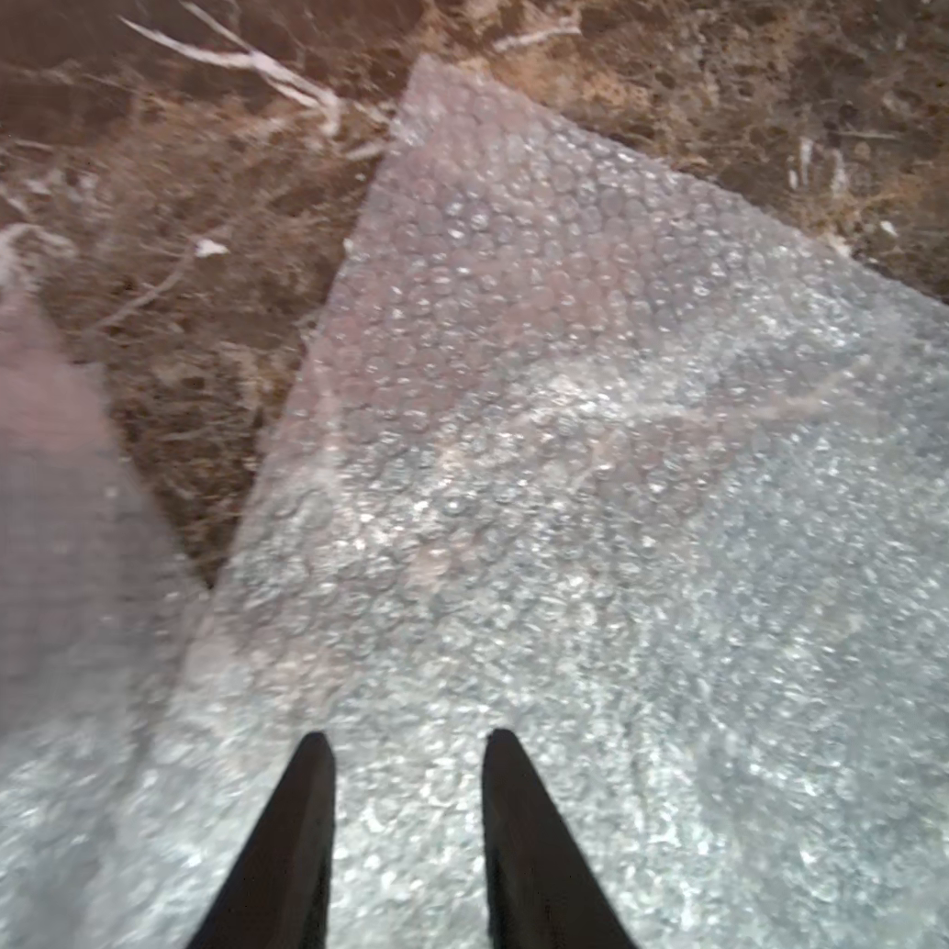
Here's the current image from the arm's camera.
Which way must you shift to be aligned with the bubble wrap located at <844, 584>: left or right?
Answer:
right
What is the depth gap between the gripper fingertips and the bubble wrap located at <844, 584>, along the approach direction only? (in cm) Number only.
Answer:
11.5
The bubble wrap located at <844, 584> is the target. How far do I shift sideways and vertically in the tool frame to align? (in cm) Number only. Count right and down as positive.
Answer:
[16.3, 6.9]
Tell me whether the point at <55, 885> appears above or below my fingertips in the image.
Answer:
below
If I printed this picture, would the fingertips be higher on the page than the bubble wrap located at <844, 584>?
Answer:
no
